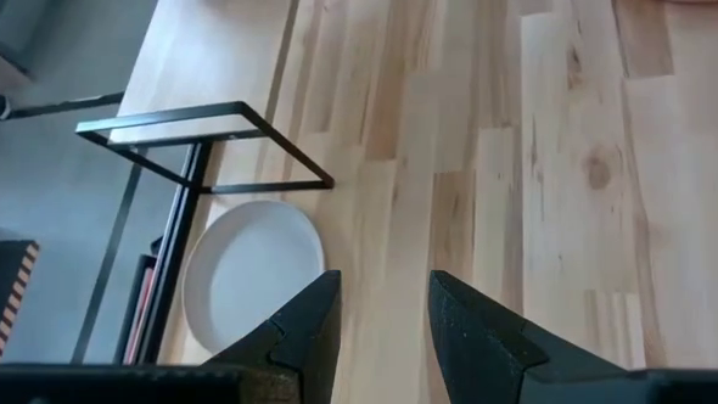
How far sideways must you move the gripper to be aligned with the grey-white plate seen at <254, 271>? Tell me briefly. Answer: Close to 128 mm to the left.
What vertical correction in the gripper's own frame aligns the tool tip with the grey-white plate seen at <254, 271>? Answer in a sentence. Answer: Move 161 mm down.
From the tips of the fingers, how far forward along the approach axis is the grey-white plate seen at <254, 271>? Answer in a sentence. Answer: It's 320 mm.
